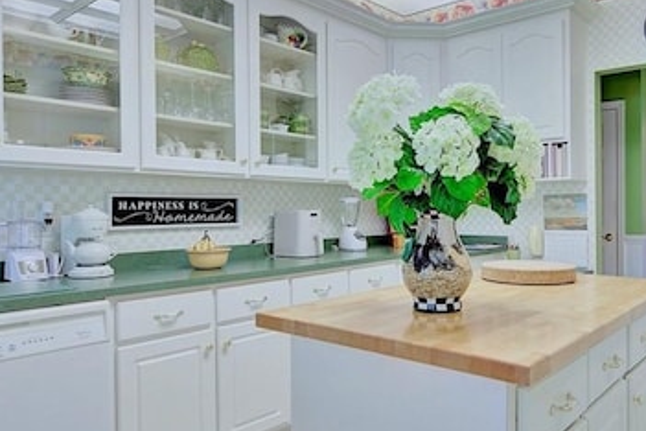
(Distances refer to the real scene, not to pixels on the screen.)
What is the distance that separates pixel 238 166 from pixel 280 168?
11.9 inches

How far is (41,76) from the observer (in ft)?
8.16

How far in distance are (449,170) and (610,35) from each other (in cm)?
291

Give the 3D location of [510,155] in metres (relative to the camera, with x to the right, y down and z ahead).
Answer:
(0.49, -0.15, 1.33)

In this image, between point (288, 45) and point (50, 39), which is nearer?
point (50, 39)

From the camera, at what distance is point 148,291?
91.0 inches

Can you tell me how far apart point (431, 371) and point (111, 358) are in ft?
4.94

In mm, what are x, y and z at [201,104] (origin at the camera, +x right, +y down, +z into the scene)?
(-627, -597, 2986)

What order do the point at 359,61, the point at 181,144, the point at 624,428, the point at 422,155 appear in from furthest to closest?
the point at 359,61
the point at 181,144
the point at 624,428
the point at 422,155

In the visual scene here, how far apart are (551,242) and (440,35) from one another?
5.68ft

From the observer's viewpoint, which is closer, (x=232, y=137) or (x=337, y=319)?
(x=337, y=319)

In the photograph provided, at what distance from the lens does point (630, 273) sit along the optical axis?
4560 mm

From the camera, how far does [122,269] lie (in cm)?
286

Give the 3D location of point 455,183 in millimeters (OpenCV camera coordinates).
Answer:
(324, -77, 1255)

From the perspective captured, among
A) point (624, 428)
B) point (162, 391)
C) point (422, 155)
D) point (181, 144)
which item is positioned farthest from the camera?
point (181, 144)

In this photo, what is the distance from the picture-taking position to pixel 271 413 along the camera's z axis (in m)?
2.76

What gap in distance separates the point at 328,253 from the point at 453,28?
188cm

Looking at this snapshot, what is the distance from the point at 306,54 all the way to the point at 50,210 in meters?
1.70

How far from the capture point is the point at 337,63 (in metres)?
3.54

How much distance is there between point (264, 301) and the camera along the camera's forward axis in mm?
2685

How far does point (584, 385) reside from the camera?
127 cm

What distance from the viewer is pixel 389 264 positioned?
3315mm
